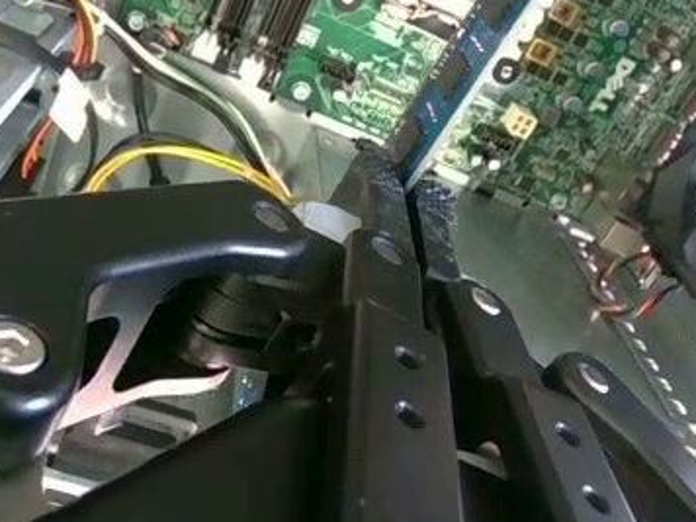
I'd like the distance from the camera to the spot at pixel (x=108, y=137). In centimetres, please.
Approximately 34.4 cm.
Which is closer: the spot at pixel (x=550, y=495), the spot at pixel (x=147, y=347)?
The spot at pixel (x=550, y=495).
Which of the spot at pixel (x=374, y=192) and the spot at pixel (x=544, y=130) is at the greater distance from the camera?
The spot at pixel (x=544, y=130).
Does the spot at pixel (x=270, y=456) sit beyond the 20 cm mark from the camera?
No.
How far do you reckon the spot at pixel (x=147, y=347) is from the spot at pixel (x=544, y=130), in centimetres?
Approximately 27.4 cm.
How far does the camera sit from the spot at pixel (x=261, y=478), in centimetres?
Approximately 7.6 cm.
